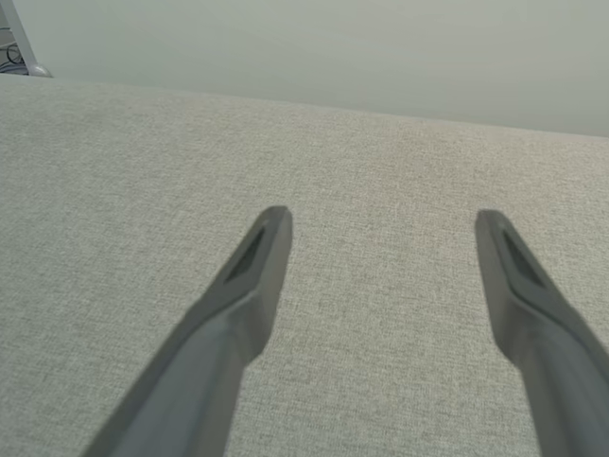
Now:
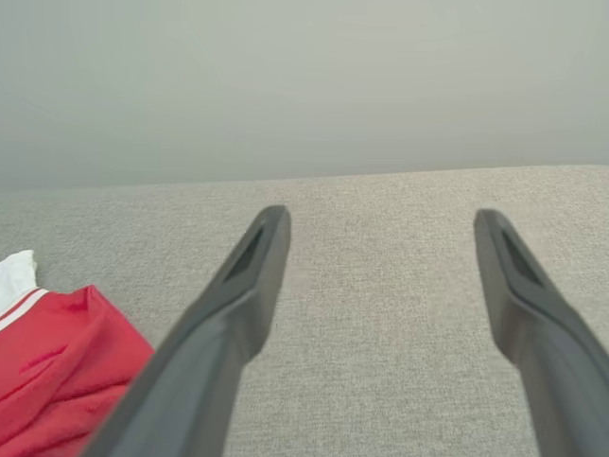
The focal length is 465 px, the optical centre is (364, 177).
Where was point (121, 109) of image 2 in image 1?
[239, 21]
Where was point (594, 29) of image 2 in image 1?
out of view
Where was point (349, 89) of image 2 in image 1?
[473, 33]
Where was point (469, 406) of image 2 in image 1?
out of view
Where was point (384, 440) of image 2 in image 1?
[522, 393]
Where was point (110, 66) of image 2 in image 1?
out of view
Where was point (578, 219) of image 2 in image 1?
out of view
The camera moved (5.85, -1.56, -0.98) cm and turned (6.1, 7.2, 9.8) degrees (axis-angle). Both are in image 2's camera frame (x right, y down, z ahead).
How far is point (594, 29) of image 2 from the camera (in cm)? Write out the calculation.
Same point in image 1: out of view, so can't triangulate
Estimated depth ≈ 60.3 cm
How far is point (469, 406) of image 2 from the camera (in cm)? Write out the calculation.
Same point in image 1: out of view, so can't triangulate
Estimated depth ≈ 25.0 cm
